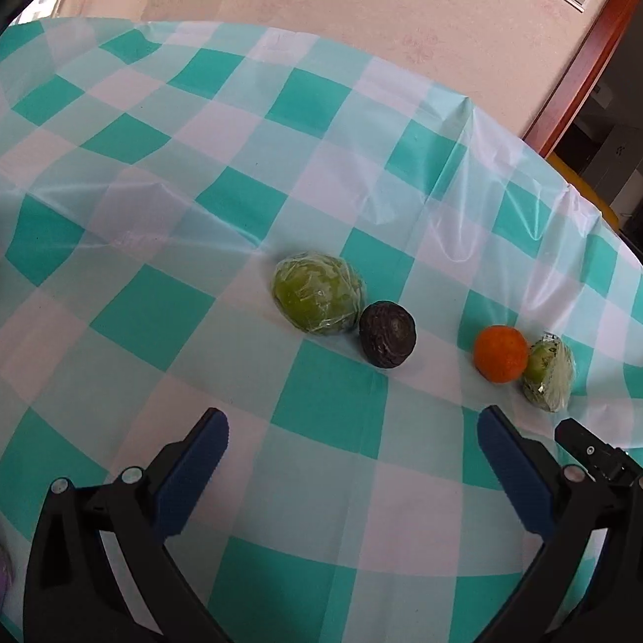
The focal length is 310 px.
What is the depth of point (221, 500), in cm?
10.2
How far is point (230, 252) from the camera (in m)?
0.189
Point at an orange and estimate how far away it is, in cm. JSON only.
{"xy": [500, 354], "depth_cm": 20.4}
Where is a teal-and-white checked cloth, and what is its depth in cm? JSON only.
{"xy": [316, 416], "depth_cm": 14.8}
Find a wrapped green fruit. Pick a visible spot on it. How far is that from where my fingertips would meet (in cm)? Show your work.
Where the fingertips would meet: pixel (353, 405), depth ≈ 13.1 cm
Wrapped green fruit: pixel (318, 293), depth ≈ 17.0 cm
Ahead = object depth − fingertip depth = 17.0 − 13.1 = 3.9 cm
Right of the fingertips ≈ -2.0 cm
Down from the fingertips ≈ -5.3 cm
Distance = √(ahead² + right² + down²) = √(3.9² + (-2.0)² + (-5.3)²) = 6.9 cm
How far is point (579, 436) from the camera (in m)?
0.143
